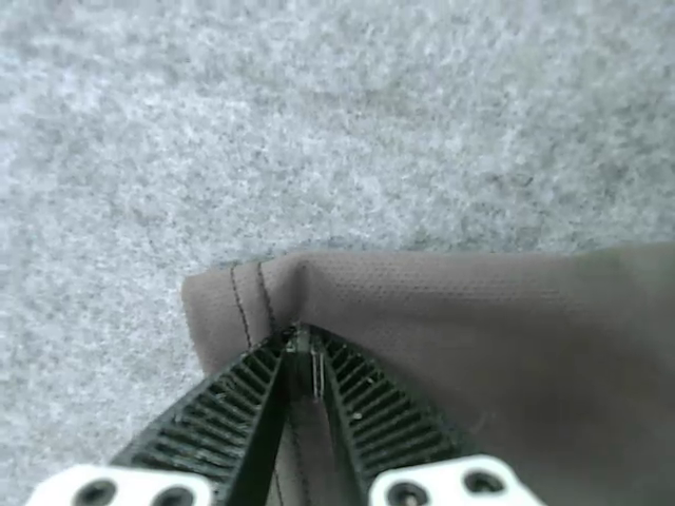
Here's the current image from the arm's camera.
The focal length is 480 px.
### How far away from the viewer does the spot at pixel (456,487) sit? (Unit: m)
0.071 metres

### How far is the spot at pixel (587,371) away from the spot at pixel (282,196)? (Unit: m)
0.081 metres

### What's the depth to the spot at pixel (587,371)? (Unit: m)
0.110 metres

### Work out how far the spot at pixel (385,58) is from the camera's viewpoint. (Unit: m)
0.107 metres

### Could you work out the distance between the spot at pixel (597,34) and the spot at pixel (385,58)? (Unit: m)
0.044 metres

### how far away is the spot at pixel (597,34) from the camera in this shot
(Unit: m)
0.102 metres

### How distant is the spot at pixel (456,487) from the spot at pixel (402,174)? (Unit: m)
0.066 metres

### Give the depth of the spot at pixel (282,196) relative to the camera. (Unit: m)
0.115 metres

